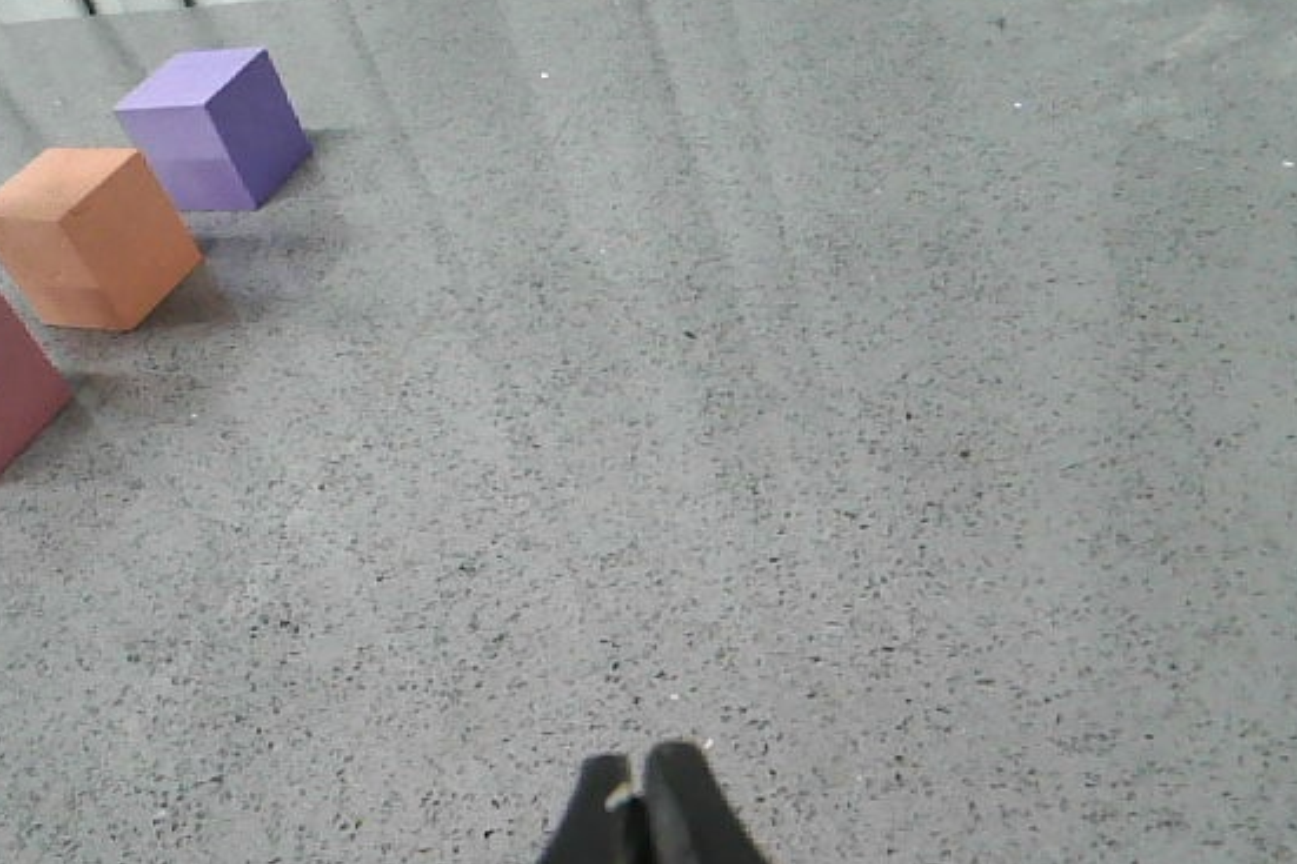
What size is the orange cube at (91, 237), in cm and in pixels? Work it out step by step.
Actual span ≈ 8.7 cm
Edges: (36, 159), (147, 315)
Apparent span = √((147 - 36)² + (315 - 159)²) = 191 px
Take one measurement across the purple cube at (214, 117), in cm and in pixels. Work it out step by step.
Actual span ≈ 8.6 cm
Edges: (172, 57), (269, 197)
Apparent span = √((269 - 172)² + (197 - 57)²) = 170 px
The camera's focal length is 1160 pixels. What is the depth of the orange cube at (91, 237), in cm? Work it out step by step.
Depth = focal length × actual span / apparent span = 1160 × 8.7 / 191 = 52.8 cm
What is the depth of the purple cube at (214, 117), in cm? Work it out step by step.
Depth = focal length × actual span / apparent span = 1160 × 8.6 / 170 = 58.7 cm
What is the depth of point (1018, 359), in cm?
40.4
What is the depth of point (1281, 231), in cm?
41.9
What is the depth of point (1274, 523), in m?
0.333
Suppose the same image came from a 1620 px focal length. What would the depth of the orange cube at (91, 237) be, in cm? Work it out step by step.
Depth = focal length × actual span / apparent span = 1620 × 8.7 / 191 = 73.8 cm
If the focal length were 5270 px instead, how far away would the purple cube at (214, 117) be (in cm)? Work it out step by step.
Depth = focal length × actual span / apparent span = 5270 × 8.6 / 170 = 266.6 cm
